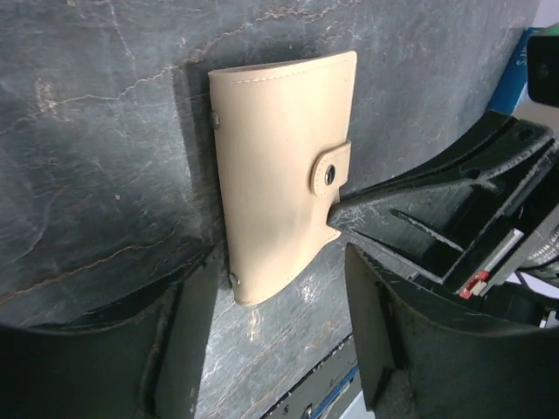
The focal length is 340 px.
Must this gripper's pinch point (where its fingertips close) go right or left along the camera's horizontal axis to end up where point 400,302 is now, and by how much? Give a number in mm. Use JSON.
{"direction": "right", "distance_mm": 31}

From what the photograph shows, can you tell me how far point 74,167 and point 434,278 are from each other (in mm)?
187

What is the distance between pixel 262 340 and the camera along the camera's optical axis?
20.7 cm

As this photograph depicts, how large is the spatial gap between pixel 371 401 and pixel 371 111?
0.18m

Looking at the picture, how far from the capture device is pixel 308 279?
0.751 ft

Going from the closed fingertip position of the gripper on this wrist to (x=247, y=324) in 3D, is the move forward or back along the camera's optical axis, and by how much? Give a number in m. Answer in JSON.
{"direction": "forward", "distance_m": 0.040}

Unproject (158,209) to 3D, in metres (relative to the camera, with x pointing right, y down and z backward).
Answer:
(-0.046, 0.000, -0.124)

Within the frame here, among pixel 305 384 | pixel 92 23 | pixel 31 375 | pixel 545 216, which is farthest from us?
pixel 305 384

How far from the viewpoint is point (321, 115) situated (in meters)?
0.15

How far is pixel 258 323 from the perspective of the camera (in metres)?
0.20

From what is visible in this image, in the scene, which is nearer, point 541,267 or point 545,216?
point 545,216

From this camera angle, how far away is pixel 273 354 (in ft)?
0.73

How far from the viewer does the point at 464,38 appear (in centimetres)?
32.0

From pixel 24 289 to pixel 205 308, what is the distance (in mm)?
54

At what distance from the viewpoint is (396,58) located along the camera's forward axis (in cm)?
22.9

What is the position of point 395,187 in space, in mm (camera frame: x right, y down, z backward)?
(63, -13, -194)

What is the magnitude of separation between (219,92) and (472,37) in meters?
0.33

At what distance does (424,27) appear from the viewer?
0.25m

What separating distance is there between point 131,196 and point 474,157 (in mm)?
178

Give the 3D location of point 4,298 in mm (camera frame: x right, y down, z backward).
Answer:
(-78, 24, -95)

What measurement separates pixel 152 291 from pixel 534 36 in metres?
0.24

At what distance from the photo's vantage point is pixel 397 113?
257mm

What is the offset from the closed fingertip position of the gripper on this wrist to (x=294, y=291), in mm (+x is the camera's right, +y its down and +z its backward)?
(8, 32, -69)

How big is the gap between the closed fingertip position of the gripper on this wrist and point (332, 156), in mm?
52

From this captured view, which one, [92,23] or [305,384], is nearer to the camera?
[92,23]

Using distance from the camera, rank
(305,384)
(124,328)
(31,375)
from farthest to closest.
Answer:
(305,384) → (124,328) → (31,375)

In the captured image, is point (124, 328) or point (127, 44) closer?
point (124, 328)
